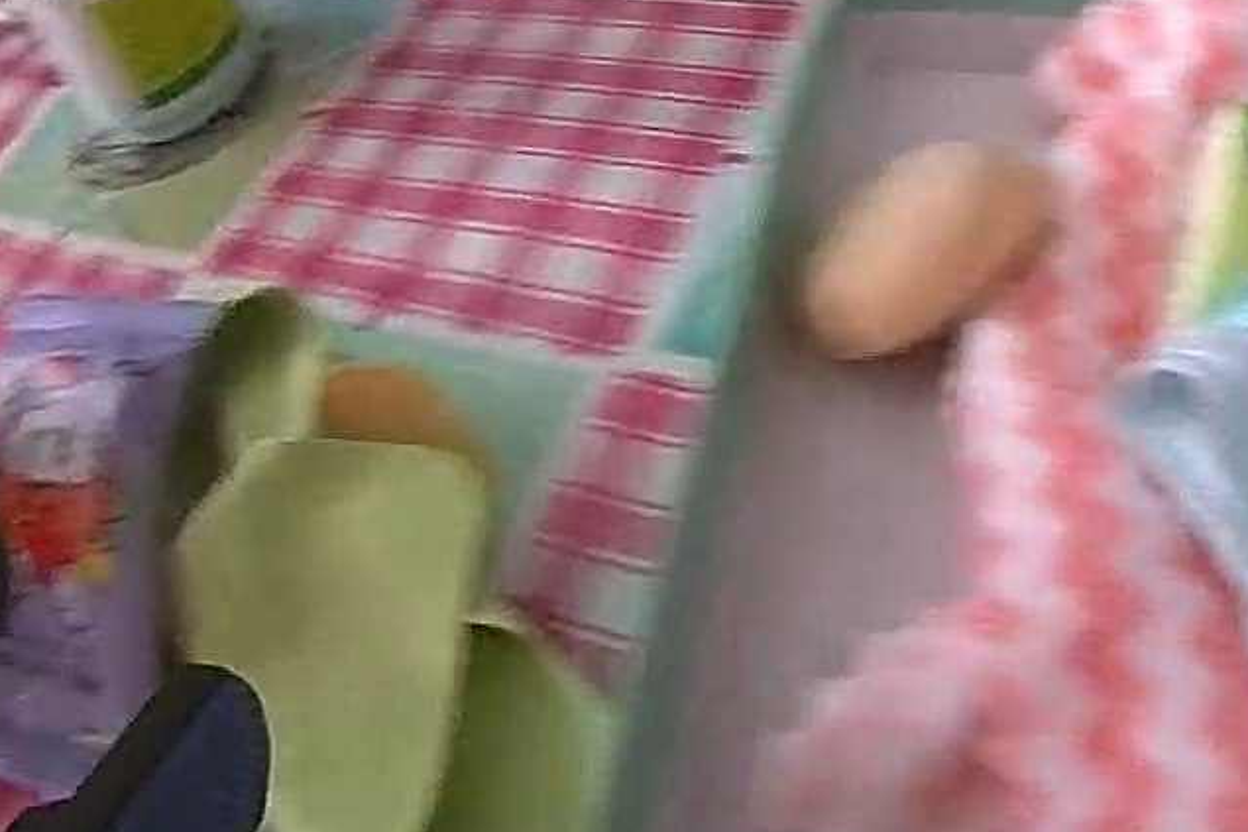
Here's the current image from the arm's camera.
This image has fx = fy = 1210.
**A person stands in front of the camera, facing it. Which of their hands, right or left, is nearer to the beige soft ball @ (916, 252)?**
left

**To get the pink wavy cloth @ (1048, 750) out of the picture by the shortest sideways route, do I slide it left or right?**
right

